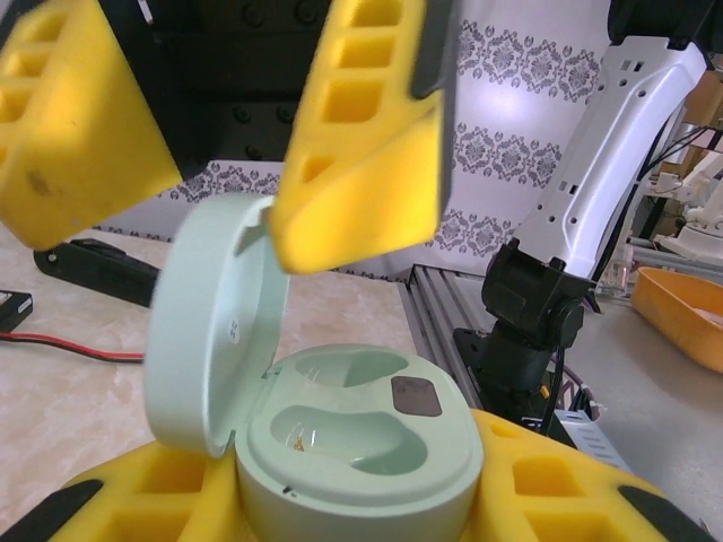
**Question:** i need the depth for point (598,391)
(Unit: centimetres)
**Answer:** 50.5

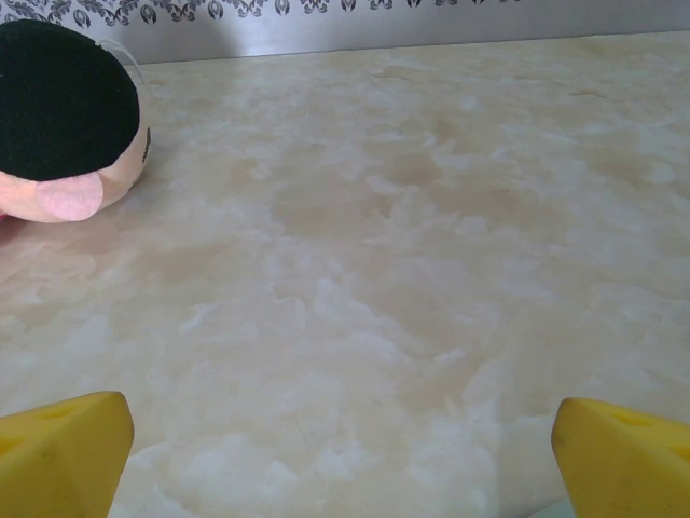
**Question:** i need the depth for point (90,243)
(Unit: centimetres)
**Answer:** 24.1

